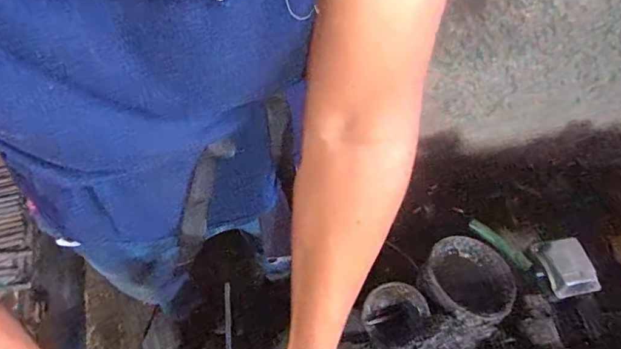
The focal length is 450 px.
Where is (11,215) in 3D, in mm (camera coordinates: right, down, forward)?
(-609, 82, 889)

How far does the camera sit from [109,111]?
26.6 centimetres

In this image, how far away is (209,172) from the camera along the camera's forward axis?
15.23 inches

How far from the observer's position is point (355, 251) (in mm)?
326

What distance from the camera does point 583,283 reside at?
66.1cm

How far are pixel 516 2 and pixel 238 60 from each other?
864mm

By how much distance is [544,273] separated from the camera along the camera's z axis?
696 millimetres

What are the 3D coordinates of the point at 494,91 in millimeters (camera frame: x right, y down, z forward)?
(469, -212, 1188)

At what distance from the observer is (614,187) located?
141.8cm

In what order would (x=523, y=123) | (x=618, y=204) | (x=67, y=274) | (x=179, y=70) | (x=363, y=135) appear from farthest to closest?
1. (x=618, y=204)
2. (x=523, y=123)
3. (x=67, y=274)
4. (x=363, y=135)
5. (x=179, y=70)

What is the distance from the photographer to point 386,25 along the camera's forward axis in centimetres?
23.5

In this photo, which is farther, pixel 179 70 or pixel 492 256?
pixel 492 256

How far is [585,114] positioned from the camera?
1.286 meters

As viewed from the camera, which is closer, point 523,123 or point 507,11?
point 507,11

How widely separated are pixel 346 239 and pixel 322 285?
0.046m

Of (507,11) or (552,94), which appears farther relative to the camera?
(552,94)

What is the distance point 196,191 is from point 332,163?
155mm

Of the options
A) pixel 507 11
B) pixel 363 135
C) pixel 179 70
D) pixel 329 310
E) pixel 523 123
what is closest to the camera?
pixel 179 70

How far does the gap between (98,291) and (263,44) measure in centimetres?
115.2

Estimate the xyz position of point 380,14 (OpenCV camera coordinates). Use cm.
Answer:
(3.5, -8.1, 23.1)

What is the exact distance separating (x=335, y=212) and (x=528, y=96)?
3.491 ft

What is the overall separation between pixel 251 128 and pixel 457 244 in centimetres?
44.7

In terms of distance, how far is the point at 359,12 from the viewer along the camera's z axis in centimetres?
23.2
